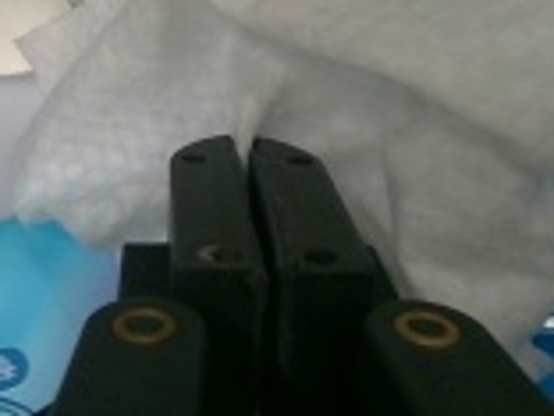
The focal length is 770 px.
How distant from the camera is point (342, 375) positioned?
79mm

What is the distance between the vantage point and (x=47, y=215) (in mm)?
107

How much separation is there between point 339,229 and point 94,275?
5.0cm

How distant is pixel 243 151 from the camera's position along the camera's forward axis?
0.11 m

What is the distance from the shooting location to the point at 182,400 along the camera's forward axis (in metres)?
0.06

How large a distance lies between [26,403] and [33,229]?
0.085 ft

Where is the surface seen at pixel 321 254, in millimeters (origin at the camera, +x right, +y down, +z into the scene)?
(4, 5, 80)

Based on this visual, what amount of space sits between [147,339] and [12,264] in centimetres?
5.8

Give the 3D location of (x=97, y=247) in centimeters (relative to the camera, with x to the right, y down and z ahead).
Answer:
(-2.5, 0.5, 10.4)

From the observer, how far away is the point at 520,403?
0.210 ft

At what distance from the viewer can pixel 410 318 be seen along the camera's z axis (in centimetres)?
7.4

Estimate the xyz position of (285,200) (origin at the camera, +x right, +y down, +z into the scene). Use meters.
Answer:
(0.001, -0.001, 0.090)

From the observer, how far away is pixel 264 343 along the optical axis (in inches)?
3.25

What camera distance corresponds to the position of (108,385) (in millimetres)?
62

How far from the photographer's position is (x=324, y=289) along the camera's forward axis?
0.252 feet
